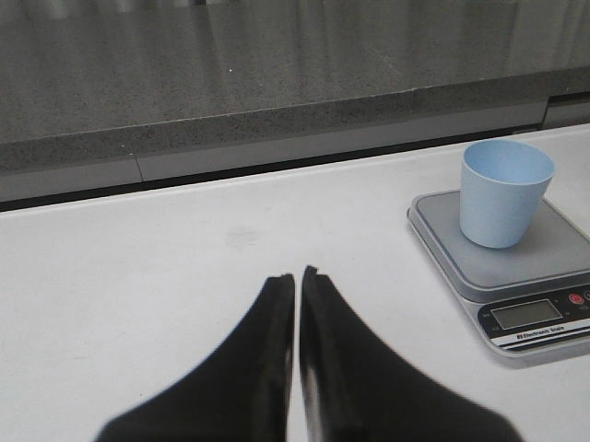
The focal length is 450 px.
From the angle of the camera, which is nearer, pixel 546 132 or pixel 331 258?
pixel 331 258

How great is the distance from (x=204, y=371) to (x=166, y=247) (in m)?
0.46

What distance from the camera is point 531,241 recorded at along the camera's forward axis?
17.07 inches

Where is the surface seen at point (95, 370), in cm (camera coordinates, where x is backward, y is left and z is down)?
(-38.8, 17.0, 14.5)

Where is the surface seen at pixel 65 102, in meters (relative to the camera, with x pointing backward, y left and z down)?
(-0.622, 0.314, -0.134)

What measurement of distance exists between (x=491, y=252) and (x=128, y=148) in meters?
0.43

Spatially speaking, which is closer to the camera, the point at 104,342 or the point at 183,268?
the point at 104,342

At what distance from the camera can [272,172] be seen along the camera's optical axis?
627 millimetres

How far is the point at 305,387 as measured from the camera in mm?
101

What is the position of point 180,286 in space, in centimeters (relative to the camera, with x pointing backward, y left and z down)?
(-46.2, 11.8, 8.8)

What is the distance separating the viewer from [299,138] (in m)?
0.62

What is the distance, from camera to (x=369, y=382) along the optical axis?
6.6 cm

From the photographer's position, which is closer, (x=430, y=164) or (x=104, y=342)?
(x=104, y=342)

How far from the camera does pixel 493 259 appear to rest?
1.373 feet

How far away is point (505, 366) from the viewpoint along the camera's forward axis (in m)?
0.37

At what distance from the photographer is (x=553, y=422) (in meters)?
0.33

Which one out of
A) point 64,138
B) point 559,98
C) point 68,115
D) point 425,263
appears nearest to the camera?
point 425,263

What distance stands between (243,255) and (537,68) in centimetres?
48.0

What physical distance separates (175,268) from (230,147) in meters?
0.19

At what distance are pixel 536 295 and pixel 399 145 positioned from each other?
311 mm

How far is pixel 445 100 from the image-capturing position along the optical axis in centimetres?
61.3

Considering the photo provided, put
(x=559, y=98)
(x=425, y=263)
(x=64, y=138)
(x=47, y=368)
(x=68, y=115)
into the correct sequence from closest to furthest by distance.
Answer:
(x=47, y=368) → (x=425, y=263) → (x=64, y=138) → (x=68, y=115) → (x=559, y=98)

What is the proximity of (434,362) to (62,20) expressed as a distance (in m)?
1.04
